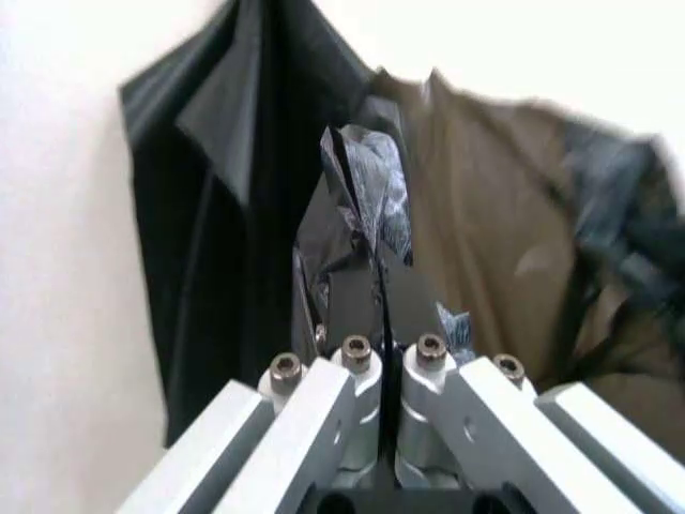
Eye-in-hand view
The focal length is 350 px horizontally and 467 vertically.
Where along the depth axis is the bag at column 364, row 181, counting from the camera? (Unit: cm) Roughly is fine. 14 centimetres.
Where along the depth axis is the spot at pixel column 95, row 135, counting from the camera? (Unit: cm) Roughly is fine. 30 centimetres.
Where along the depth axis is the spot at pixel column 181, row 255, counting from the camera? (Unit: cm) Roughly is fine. 31 centimetres.
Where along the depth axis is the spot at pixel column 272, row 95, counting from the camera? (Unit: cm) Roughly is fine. 32 centimetres.
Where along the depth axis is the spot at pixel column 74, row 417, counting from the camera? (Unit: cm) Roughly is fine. 36 centimetres.
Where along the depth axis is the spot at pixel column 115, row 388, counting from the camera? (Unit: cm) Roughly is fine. 37 centimetres.
